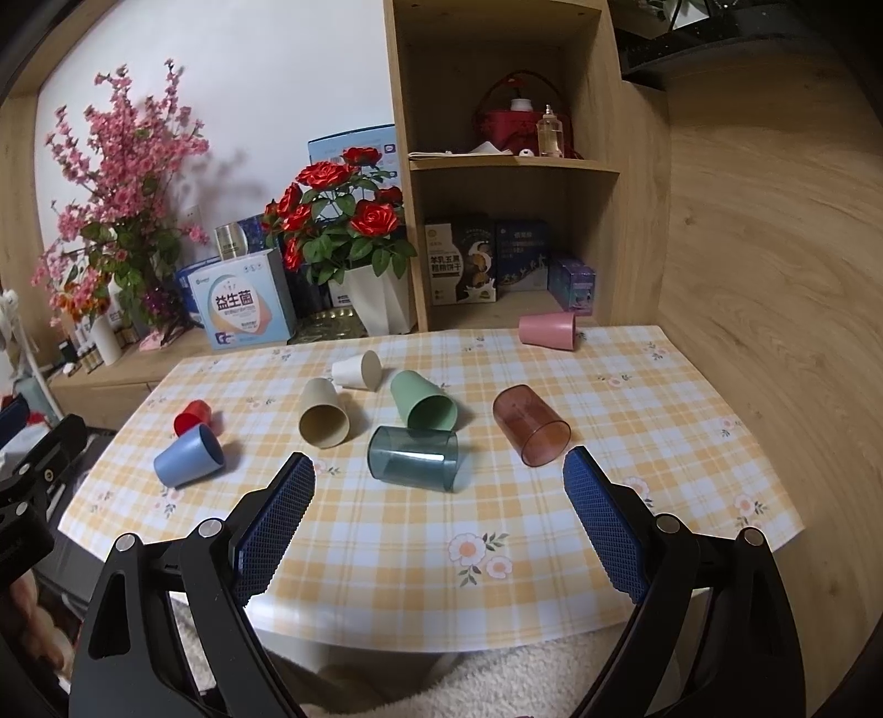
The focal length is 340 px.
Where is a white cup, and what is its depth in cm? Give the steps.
Position in the image: (359, 369)
Edges: (351, 357), (363, 389)
Span in the image = sqrt((363 - 351)^2 + (389 - 357)^2) = 34 px
Actual span: about 5.6 cm
Distance = focal length * actual span / span in the image = 340 * 5.6 / 34 = 56.0 cm
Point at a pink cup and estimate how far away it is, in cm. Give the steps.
Position in the image: (548, 330)
Edges: (547, 313), (547, 348)
Span in the image = 348 - 313 = 35 px
Actual span: about 6.5 cm
Distance = focal length * actual span / span in the image = 340 * 6.5 / 35 = 63.1 cm
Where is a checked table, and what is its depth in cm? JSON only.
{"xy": [420, 553], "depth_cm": 31.3}
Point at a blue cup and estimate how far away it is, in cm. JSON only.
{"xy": [188, 456], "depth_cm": 37.1}
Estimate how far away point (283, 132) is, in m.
0.770
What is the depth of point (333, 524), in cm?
34.6
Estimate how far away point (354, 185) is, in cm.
53.4
